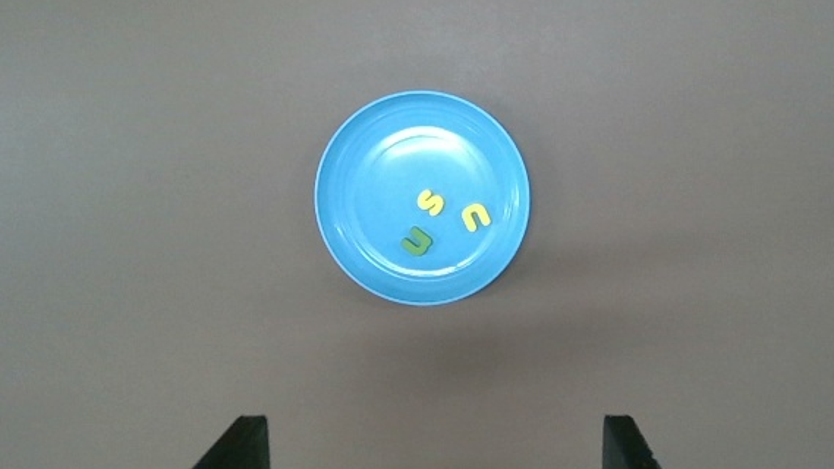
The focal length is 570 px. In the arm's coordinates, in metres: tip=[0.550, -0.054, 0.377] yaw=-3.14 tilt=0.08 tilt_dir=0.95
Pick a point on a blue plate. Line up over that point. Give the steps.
Blue plate: at (421, 195)
Going straight down, the gripper lands at: (481, 218)
Offset right in the picture ≈ -0.057 m
Offset up in the picture ≈ 0.023 m
Picture right, in the arm's axes = (cos(yaw), sin(yaw)) = (cos(-3.14), sin(-3.14)) = (-1.000, -0.002)
Picture up, in the arm's axes = (-sin(yaw), cos(yaw)) = (0.002, -1.000)
Move = offset right * picture right + offset up * picture up = -0.057 * (-1.000, -0.002) + 0.023 * (0.002, -1.000) = (0.057, -0.023) m
Target = tip + move = (0.550, -0.054) + (0.057, -0.023) = (0.607, -0.077) m
Length of the move = sqrt(0.057^2 + (-0.023)^2) = 0.061 m
Already lined up (within 0.02 m)? 0.061 >= 0.02, so no
